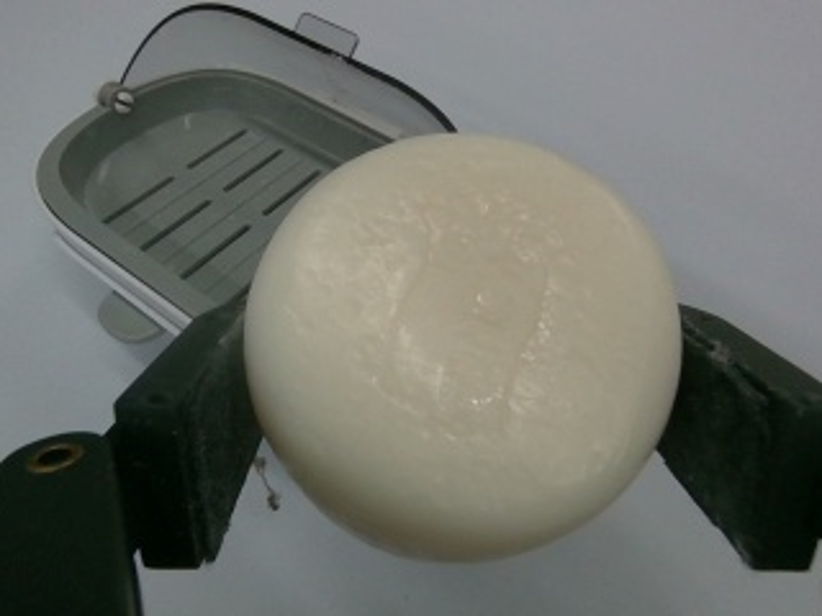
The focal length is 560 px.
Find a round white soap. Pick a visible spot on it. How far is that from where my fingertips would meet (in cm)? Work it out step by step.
Where the fingertips would meet: pixel (451, 340), depth ≈ 11.2 cm
Round white soap: pixel (463, 329), depth ≈ 6.4 cm
Ahead = object depth − fingertip depth = 6.4 − 11.2 = -4.8 cm
Right of the fingertips ≈ -0.2 cm
Down from the fingertips ≈ -0.4 cm
Straight-line distance = √(ahead² + right² + down²) = √((-4.8)² + (-0.2)² + (-0.4)²) = 4.8 cm
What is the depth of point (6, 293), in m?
0.205
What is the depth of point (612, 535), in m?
0.154
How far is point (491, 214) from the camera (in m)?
0.070
